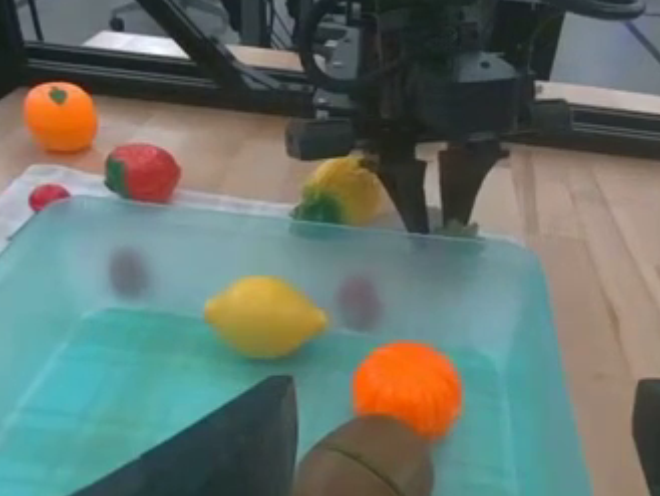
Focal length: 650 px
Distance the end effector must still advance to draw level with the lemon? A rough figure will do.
I'd say 210 mm.
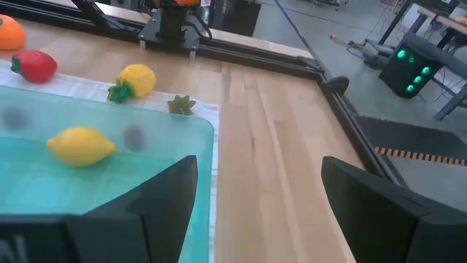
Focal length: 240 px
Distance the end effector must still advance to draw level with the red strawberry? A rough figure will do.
I'd say 234 mm.
